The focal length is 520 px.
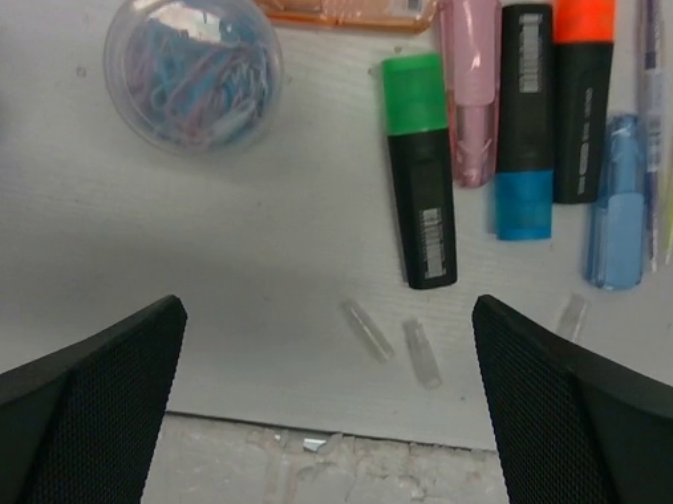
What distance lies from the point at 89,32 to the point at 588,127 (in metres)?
0.219

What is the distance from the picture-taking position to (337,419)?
259 millimetres

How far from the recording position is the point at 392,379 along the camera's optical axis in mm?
258

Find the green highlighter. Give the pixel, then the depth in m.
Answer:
[421, 181], 0.226 m

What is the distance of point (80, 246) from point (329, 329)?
0.388 ft

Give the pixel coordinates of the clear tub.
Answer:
(193, 61)

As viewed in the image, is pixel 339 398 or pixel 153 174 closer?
pixel 153 174

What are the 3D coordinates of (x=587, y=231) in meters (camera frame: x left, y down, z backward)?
(-0.125, -0.010, -0.254)

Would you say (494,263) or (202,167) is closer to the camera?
(202,167)

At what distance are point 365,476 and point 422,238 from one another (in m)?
0.126

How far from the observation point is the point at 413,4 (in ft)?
0.696

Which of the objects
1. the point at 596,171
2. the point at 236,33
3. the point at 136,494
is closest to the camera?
the point at 136,494

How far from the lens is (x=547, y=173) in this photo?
232 millimetres

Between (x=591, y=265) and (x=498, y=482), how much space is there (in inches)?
4.86

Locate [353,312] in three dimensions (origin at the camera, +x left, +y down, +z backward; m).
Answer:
(-0.008, 0.029, -0.249)

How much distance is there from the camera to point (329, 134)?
0.232 metres

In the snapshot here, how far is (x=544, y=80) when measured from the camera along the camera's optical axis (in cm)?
22.4

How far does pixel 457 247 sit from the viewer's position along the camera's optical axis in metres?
0.248

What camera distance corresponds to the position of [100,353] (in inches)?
4.27
